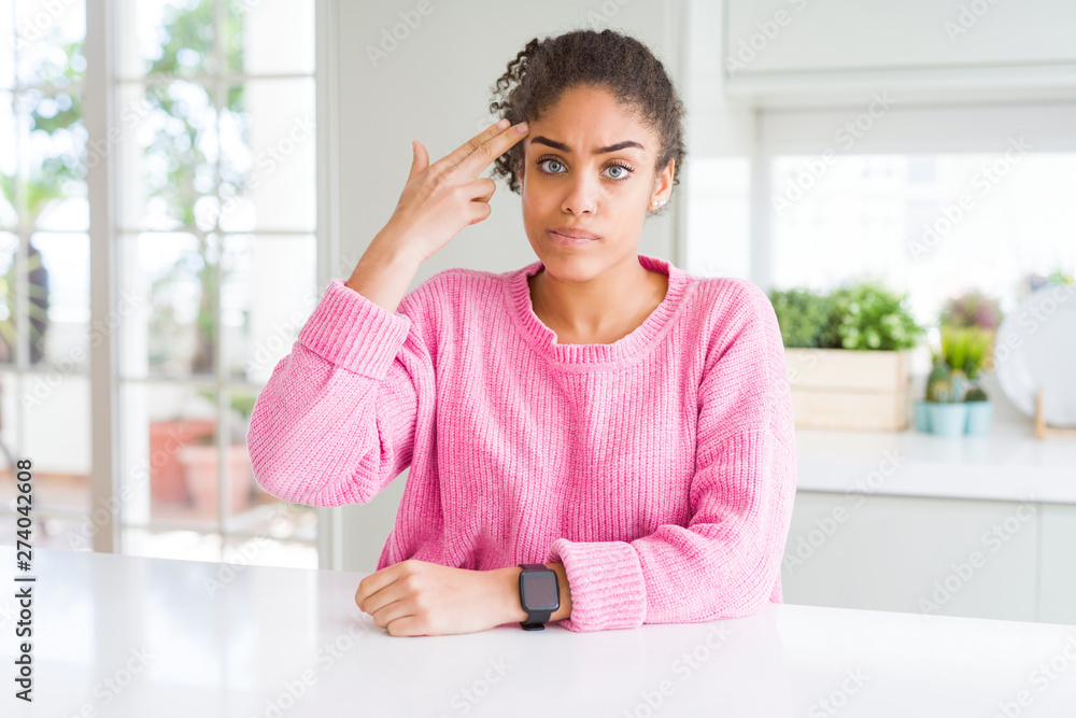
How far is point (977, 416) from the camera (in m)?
2.07
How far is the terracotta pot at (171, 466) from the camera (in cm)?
362.5
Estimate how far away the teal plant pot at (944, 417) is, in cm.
204.5
